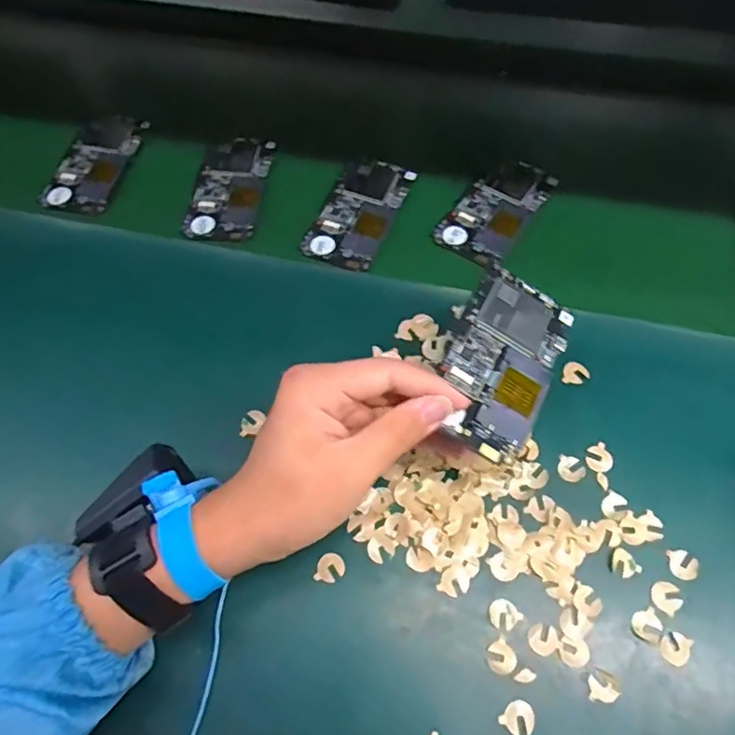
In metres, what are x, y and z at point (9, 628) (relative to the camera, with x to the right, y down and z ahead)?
(-0.178, 0.129, 0.275)

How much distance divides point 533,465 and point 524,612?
9.4cm

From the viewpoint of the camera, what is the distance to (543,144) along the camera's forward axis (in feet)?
2.54

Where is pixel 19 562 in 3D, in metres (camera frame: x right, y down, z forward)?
(-0.188, 0.105, 0.298)

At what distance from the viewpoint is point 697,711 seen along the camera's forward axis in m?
0.32

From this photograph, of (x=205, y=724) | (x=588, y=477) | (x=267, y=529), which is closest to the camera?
(x=267, y=529)

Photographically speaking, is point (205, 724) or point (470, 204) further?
point (470, 204)

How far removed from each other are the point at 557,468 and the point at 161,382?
0.84m

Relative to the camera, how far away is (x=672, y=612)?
340 millimetres

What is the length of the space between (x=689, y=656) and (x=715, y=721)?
0.112ft

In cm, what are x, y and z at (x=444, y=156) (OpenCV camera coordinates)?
(10.5, -28.9, 75.7)

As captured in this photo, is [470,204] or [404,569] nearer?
[404,569]

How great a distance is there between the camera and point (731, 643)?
0.34 m

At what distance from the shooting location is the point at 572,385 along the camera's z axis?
408 mm

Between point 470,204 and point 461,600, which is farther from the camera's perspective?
point 470,204

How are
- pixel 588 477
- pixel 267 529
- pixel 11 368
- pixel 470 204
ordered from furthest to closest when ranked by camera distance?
pixel 11 368 → pixel 470 204 → pixel 588 477 → pixel 267 529

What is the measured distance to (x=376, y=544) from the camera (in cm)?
36.2

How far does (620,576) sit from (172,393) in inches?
34.87

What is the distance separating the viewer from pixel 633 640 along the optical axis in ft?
1.10

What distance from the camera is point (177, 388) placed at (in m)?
1.04

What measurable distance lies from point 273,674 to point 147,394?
0.80 m

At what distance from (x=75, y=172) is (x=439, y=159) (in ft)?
1.49

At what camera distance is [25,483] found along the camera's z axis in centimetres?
99.6
